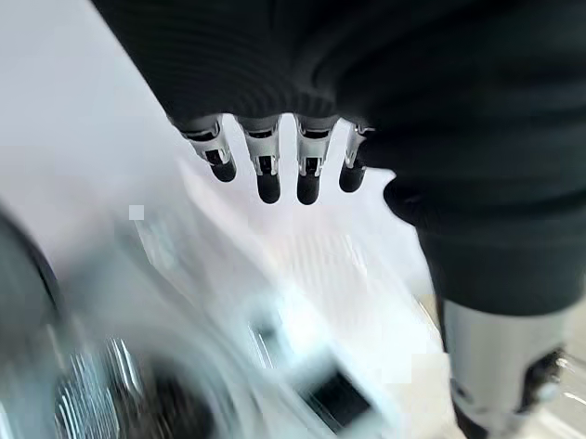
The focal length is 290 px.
the spot at (105, 287) depth (from camera) (mm) ... 385
the spot at (290, 383) z distance from camera (mm) ... 420
the spot at (192, 378) or the spot at (369, 244) in front ... spot at (192, 378)
viewer distance to the spot at (330, 107) (mm) ... 102
sensor-to-spot at (326, 376) distance (mm) ... 428
the spot at (369, 244) → the spot at (105, 287) length (mm) ... 390
the spot at (198, 213) depth from viewpoint (mm) ... 403
